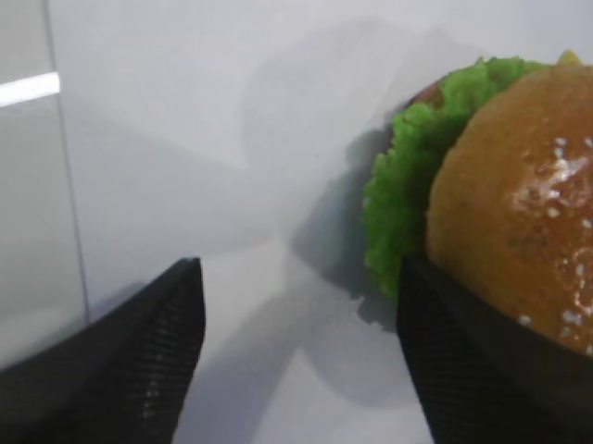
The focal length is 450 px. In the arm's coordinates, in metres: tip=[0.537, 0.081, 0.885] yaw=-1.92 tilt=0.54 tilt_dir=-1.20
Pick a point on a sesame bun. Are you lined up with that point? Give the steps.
Sesame bun: at (510, 233)
Spot straight below the gripper: (262, 284)
Error right in the picture: about 0.035 m
Error up in the picture: about 0.021 m
Picture right, in the arm's axes = (cos(yaw), sin(yaw)) = (cos(-1.92), sin(-1.92)) = (-0.342, -0.940)
Picture up, in the arm's axes = (-sin(yaw), cos(yaw)) = (0.940, -0.342)
Move = error right * picture right + error up * picture up = 0.035 * (-0.342, -0.940) + 0.021 * (0.940, -0.342) = (0.008, -0.040) m
New position = tip + move = (0.537, 0.081) + (0.008, -0.040) = (0.545, 0.041) m
Length of the move = sqrt(0.008^2 + (-0.040)^2) = 0.041 m
Lined up (within 0.02 m)? 0.041 >= 0.02, so no
